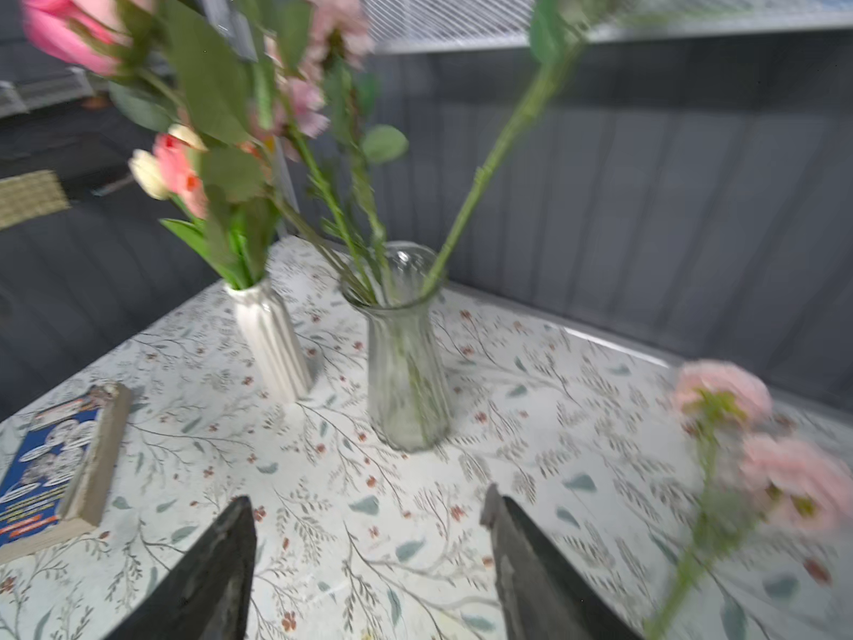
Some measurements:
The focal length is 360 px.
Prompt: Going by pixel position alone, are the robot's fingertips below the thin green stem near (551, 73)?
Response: yes

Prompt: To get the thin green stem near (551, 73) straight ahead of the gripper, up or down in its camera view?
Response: up

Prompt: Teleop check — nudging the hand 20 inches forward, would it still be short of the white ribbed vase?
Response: no

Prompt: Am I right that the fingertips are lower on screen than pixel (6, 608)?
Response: no

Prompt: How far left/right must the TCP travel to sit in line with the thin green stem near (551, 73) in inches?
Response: 4.0 right

